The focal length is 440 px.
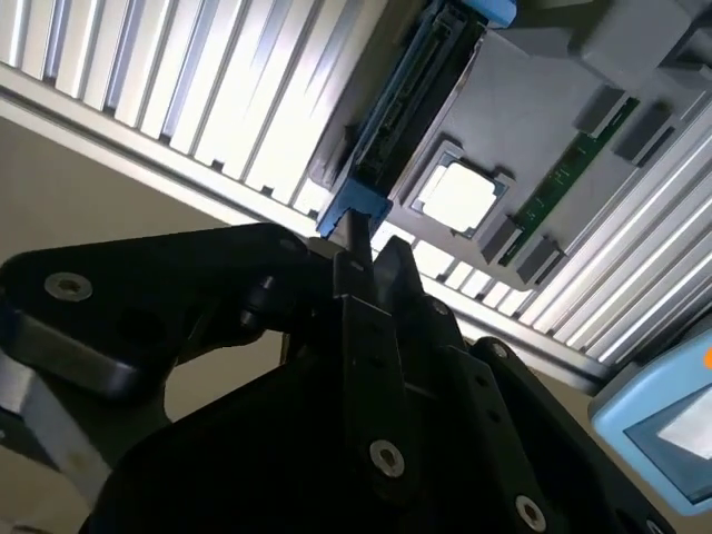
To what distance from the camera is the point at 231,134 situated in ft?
1.022

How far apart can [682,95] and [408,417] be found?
1.116 ft

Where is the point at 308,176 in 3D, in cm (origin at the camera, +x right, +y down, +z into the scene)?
(-3.6, -7.0, 32.5)

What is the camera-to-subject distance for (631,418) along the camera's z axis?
39.1 centimetres

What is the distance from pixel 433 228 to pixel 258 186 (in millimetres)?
137

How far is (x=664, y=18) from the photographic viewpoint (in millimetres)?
149

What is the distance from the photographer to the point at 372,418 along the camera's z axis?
68mm

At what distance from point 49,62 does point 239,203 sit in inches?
5.94

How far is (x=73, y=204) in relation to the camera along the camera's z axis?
338 mm

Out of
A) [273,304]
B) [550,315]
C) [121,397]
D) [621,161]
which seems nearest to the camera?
[121,397]

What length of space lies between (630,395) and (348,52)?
363mm

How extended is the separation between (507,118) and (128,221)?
295mm

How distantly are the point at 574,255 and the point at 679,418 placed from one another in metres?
0.188

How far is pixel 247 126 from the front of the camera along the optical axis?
30.9 cm

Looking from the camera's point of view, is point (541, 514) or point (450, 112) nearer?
point (541, 514)

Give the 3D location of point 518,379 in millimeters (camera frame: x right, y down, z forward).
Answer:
(38, 26, 103)

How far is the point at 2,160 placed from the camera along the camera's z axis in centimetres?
32.2

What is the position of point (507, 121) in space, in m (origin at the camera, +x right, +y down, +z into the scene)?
(0.103, -0.102, 0.299)

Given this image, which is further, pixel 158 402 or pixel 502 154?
pixel 502 154

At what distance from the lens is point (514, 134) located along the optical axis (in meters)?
0.303

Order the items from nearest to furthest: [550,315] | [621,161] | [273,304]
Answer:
[273,304] → [621,161] → [550,315]

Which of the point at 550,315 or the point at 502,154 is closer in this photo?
the point at 502,154

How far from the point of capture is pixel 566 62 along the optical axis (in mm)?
281
